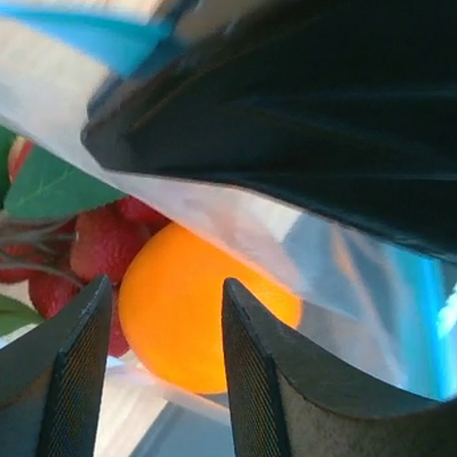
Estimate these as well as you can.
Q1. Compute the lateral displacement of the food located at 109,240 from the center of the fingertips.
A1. 0.9 inches to the left

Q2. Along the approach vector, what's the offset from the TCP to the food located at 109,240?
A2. about 2.0 inches

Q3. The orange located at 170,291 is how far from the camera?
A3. about 7.2 inches

